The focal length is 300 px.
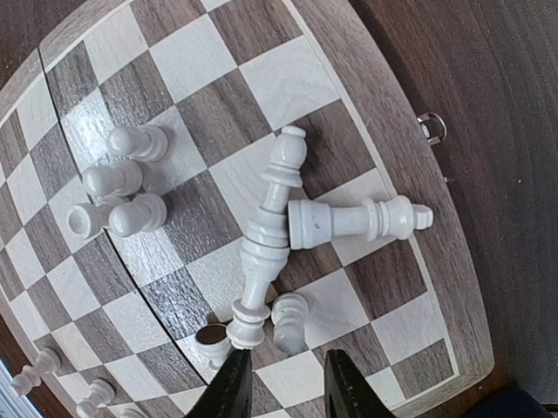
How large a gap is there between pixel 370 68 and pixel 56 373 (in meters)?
0.26

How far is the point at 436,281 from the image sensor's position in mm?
118

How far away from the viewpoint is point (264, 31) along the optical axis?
0.346 feet

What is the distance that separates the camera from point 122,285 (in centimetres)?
12.3

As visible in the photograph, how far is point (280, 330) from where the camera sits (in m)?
0.10

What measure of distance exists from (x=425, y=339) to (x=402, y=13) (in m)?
0.17

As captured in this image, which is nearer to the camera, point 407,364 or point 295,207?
point 295,207

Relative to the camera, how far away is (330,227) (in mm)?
101

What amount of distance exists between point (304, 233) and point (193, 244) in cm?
4.9

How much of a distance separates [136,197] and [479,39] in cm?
19.5

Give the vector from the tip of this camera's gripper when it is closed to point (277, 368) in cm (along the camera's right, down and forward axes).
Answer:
(-0.4, 2.3, 3.5)

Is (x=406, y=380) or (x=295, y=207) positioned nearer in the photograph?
(x=295, y=207)

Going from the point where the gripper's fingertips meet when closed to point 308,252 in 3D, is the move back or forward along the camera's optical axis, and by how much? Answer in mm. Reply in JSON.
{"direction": "forward", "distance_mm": 26}

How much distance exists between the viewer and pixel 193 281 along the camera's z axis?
0.12 meters

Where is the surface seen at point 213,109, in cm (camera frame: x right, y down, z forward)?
(-2.8, -3.9, 11.1)

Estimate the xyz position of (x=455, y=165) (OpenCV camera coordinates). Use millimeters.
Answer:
(88, -21, 134)

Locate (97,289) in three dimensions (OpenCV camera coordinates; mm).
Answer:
(-94, 42, 125)

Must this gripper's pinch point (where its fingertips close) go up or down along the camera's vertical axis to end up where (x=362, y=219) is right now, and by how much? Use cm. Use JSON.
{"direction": "up", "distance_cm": 5.0}

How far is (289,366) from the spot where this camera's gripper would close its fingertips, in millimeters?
40

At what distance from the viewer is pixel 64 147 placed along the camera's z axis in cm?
11.5

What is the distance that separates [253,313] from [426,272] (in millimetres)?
76

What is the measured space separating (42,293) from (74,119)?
103 millimetres

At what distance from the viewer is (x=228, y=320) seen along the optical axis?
0.405 feet

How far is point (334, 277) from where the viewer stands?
0.391 ft
